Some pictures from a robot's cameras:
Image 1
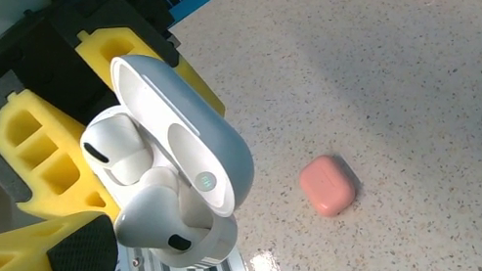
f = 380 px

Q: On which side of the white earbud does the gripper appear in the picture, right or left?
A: Right
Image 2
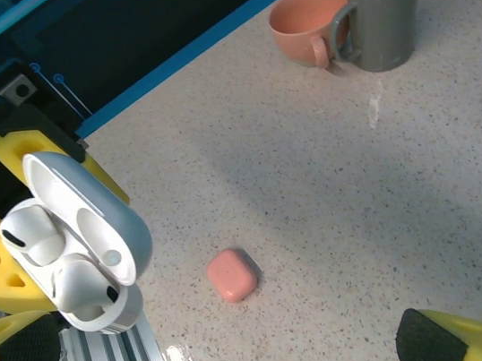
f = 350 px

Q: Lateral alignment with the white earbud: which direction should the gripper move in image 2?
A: Left
